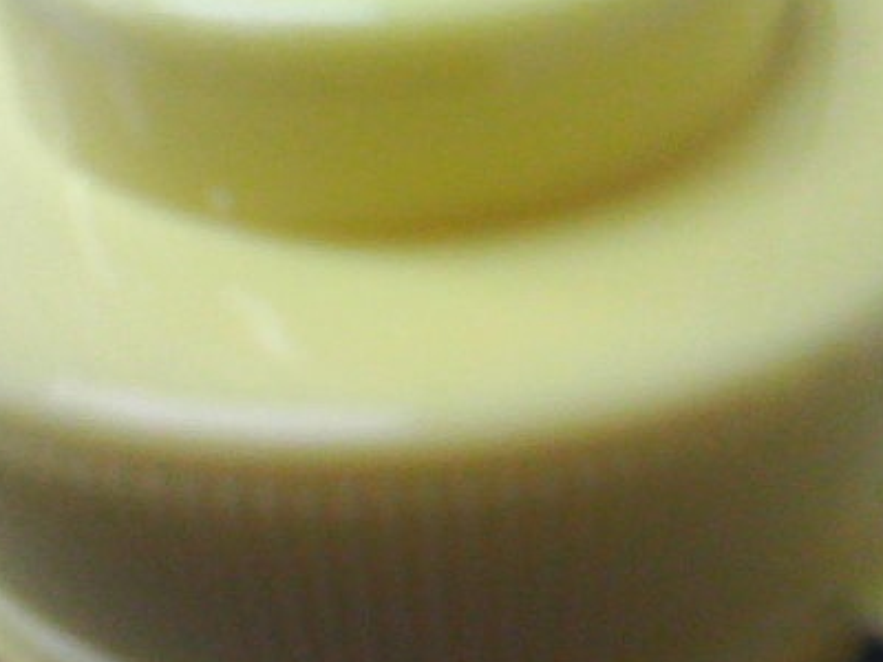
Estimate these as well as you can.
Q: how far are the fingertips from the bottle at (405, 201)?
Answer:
About 0.080 metres from the bottle at (405, 201).
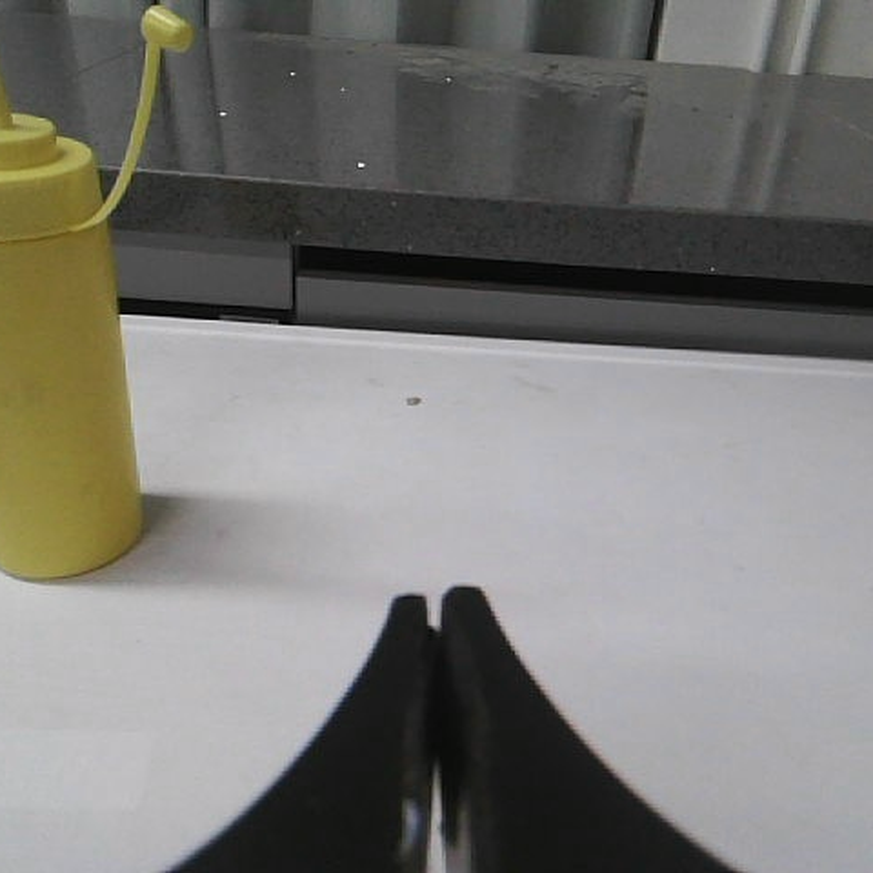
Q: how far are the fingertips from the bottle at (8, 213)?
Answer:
About 0.243 metres from the bottle at (8, 213).
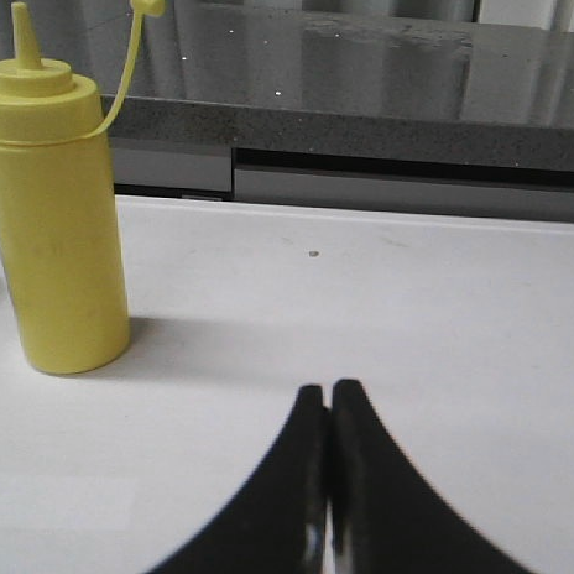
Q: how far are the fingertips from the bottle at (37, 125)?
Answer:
About 0.243 metres from the bottle at (37, 125).
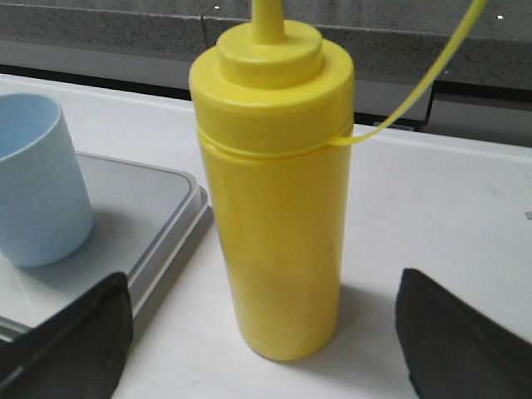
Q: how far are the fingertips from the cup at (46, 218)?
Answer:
About 0.166 metres from the cup at (46, 218).
